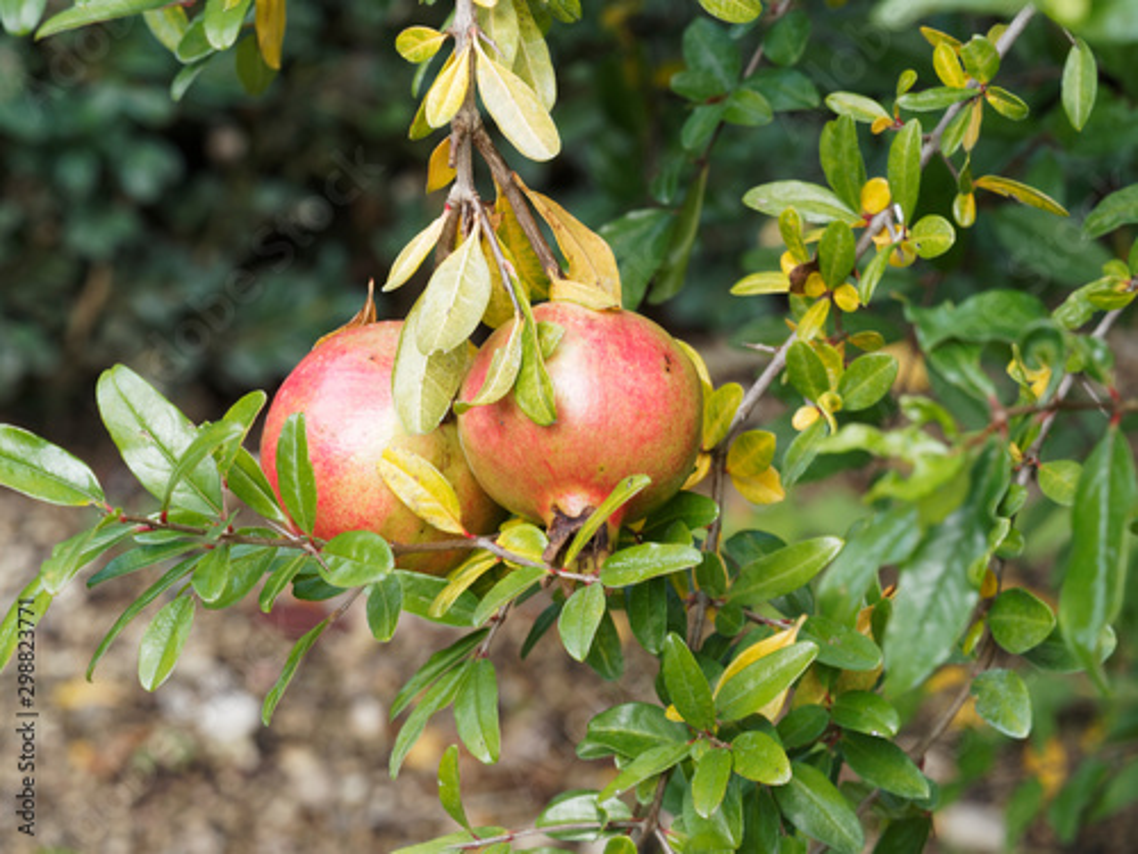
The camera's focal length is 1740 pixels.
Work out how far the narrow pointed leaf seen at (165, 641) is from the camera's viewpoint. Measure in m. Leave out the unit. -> 0.544
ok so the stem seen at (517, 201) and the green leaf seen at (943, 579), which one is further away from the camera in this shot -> stem
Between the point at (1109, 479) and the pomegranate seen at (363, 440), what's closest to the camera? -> point at (1109, 479)
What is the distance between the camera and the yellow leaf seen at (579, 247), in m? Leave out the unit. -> 0.591
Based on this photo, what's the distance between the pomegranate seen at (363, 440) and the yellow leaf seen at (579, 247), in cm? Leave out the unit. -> 10.2
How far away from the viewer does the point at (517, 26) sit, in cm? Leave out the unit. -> 58.5
